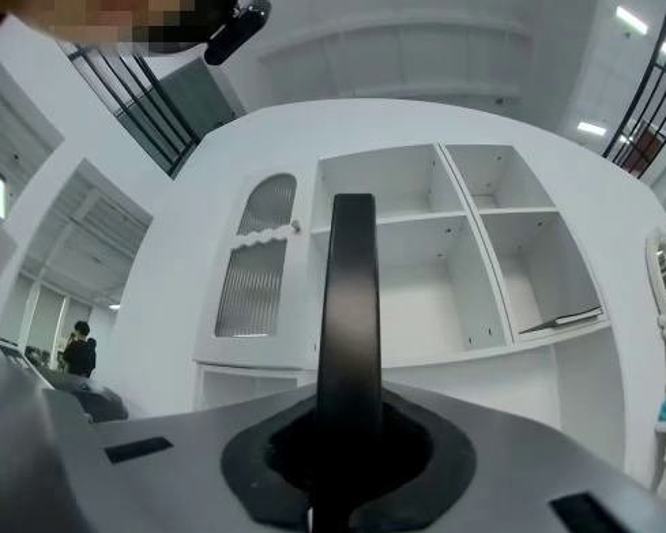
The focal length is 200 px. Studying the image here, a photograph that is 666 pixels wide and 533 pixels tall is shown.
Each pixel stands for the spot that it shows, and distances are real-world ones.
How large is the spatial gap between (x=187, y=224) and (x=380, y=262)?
1.277 meters

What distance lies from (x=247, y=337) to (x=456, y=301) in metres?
0.571

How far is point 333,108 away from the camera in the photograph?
1.516m

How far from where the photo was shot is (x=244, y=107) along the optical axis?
8.907 feet

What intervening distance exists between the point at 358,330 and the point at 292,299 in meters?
0.379

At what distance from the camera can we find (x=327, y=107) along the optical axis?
5.150 feet

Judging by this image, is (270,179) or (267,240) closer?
(267,240)

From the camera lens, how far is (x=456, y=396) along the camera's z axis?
1.444 ft

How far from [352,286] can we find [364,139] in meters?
1.312

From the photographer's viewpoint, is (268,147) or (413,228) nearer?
(413,228)

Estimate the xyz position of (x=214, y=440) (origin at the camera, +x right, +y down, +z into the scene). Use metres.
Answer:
(-0.036, 0.049, 0.045)

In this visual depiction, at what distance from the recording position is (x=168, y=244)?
1.192 m

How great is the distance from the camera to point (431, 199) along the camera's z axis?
28.15 inches

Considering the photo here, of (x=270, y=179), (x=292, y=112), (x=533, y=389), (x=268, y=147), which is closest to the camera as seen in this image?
(x=533, y=389)

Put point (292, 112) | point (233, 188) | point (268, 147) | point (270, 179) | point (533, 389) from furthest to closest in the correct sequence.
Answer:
point (292, 112)
point (268, 147)
point (233, 188)
point (270, 179)
point (533, 389)

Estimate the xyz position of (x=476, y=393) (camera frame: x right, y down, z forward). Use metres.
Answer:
(0.386, 0.350, 0.425)

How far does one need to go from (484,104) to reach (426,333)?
4.501 m

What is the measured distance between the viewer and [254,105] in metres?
2.751

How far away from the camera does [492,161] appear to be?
0.568 metres

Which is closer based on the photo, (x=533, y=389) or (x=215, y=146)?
(x=533, y=389)

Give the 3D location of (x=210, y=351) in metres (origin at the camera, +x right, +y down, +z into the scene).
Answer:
(-0.292, 0.193, 0.432)

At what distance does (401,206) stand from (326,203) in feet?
1.006

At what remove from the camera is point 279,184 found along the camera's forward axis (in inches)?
25.55
